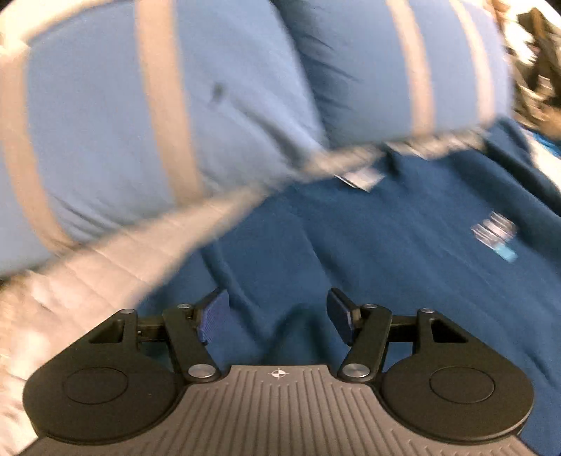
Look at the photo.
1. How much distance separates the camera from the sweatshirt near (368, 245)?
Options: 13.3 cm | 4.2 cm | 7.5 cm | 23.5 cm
23.5 cm
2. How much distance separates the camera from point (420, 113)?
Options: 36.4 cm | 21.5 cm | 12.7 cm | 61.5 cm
36.4 cm
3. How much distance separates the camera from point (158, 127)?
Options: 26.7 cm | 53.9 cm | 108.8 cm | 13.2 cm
26.7 cm
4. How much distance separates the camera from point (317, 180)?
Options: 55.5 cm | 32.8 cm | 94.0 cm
32.8 cm
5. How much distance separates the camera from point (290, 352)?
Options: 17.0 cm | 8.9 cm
17.0 cm
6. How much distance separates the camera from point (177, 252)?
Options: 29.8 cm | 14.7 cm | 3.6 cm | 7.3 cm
29.8 cm
